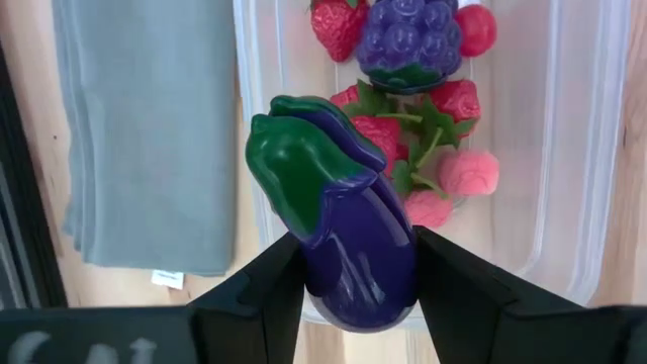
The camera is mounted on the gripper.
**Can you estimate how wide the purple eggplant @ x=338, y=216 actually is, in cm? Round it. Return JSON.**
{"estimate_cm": 3}

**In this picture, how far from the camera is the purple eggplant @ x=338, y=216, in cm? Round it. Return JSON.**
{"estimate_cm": 8}

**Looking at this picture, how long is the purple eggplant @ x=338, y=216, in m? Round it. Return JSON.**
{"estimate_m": 0.07}

